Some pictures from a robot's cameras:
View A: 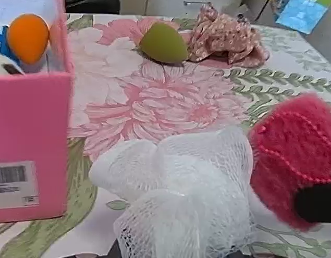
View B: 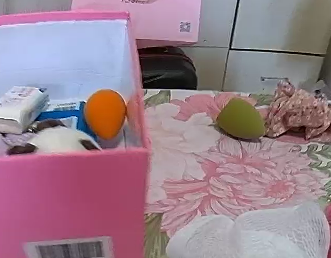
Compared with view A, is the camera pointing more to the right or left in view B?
left
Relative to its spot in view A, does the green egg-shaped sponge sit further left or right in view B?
right
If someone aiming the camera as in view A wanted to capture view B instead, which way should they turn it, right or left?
left
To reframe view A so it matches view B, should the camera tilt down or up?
up
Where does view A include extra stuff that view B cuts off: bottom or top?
bottom
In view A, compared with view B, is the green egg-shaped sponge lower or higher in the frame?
higher
